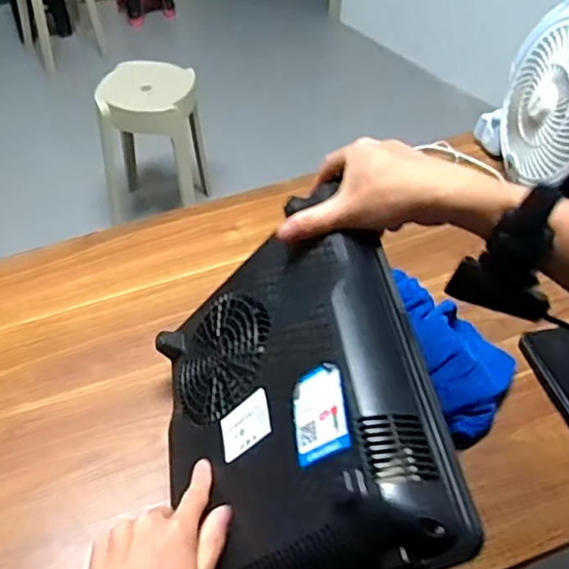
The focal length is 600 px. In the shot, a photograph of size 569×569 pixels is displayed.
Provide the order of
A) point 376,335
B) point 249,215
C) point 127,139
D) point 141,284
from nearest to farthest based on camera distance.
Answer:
1. point 376,335
2. point 141,284
3. point 249,215
4. point 127,139

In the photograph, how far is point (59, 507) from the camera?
54.8 cm

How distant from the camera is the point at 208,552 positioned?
1.315 feet

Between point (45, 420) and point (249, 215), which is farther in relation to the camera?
point (249, 215)

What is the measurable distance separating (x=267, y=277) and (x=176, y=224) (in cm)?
34.8

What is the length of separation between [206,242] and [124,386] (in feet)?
0.851

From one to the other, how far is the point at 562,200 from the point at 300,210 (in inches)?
7.55

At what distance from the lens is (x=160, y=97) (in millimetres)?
1668

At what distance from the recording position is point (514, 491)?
1.962 ft

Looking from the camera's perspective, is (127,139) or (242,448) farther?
(127,139)

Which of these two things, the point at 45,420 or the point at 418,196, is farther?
the point at 45,420

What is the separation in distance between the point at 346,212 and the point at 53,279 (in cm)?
45.0

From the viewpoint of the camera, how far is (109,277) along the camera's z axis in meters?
0.775

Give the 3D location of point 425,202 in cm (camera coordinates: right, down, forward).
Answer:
(9.8, -5.5, 45.3)

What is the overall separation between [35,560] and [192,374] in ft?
0.760

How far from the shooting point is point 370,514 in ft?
1.145

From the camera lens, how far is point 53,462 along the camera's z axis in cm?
58.1

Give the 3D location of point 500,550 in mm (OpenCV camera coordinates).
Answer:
(202, 250, 557)

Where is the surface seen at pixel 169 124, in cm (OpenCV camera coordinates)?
(-31.9, -42.8, 167.6)

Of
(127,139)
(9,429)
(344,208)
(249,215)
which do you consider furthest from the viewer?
(127,139)

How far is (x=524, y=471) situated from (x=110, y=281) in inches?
20.95

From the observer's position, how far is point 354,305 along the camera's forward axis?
0.458 metres

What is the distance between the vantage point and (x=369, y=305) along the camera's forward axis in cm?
45.9
